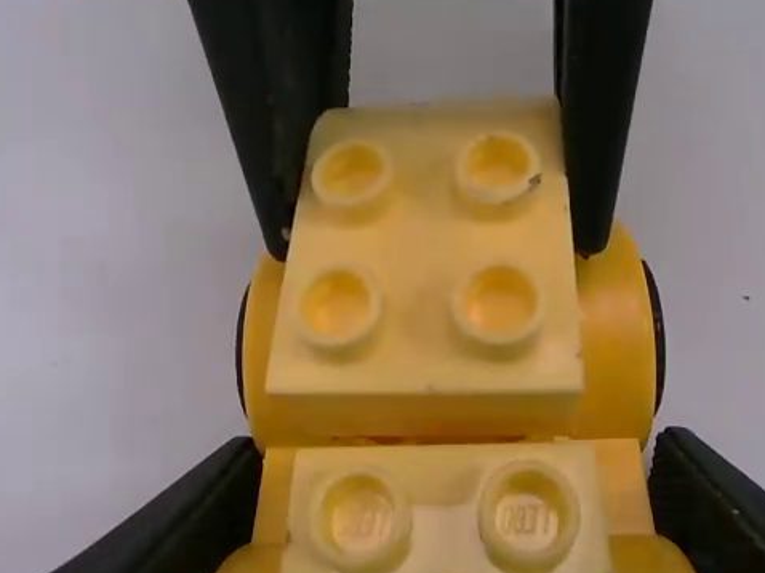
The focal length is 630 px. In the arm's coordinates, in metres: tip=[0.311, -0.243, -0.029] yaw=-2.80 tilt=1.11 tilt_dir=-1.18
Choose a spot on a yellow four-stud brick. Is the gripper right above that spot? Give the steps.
Yellow four-stud brick: at (428, 356)
Where the gripper would land: (458, 468)
Gap right in the picture: about 0.002 m
Gap up in the picture: about 0.002 m
Picture right, in the arm's axes = (cos(yaw), sin(yaw)) = (cos(-2.80), sin(-2.80)) = (-0.942, -0.335)
Picture up, in the arm's axes = (-sin(yaw), cos(yaw)) = (0.335, -0.942)
Move = gap right * picture right + gap up * picture up = 0.002 * (-0.942, -0.335) + 0.002 * (0.335, -0.942) = (-0.001, -0.003) m
Target = tip + move = (0.311, -0.243) + (-0.001, -0.003) = (0.310, -0.246) m
Length of the move = sqrt((-0.001)^2 + (-0.003)^2) = 0.003 m
Lined up (within 0.02 m)? 0.003 < 0.02, so yes
